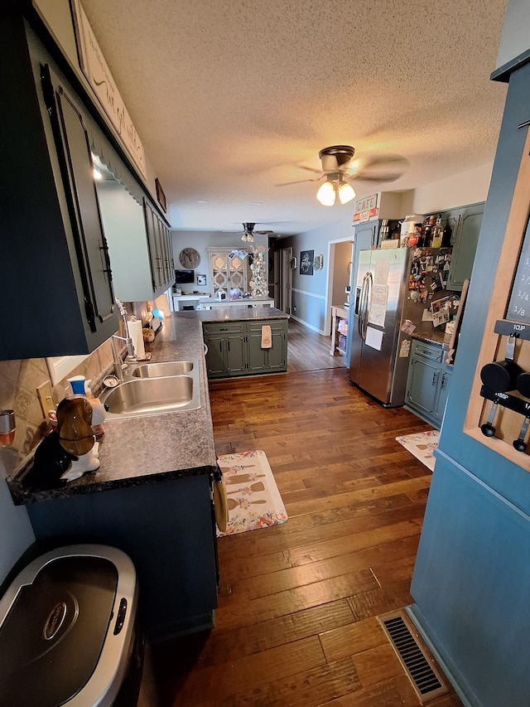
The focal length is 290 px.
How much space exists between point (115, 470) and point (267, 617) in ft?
3.47

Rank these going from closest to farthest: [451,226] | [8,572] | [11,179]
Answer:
[11,179], [8,572], [451,226]

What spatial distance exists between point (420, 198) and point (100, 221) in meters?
3.52

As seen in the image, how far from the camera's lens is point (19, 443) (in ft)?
3.27

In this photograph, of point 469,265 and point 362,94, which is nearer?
point 362,94

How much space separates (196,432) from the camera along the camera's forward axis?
1.32 m

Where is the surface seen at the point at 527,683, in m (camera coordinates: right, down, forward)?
(0.80, 1.01, 0.87)

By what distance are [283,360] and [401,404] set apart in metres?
1.77

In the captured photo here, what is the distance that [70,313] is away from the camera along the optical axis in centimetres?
83

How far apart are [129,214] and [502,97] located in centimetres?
230

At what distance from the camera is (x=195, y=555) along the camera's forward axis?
48.2 inches

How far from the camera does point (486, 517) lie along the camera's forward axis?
1.02m

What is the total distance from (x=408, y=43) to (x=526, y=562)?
6.30 ft

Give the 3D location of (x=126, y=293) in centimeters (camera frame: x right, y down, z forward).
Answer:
(-103, -44, 213)

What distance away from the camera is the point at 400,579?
5.08ft

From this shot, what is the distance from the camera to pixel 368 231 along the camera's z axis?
3.74 metres

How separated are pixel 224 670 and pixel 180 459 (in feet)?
3.05

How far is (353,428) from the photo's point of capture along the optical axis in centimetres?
297

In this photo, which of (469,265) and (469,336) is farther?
(469,265)

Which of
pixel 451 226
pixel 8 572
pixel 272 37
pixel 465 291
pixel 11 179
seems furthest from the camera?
pixel 451 226

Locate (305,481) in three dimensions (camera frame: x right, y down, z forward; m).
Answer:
(0.31, 1.01, 2.24)

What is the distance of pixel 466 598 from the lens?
1102mm
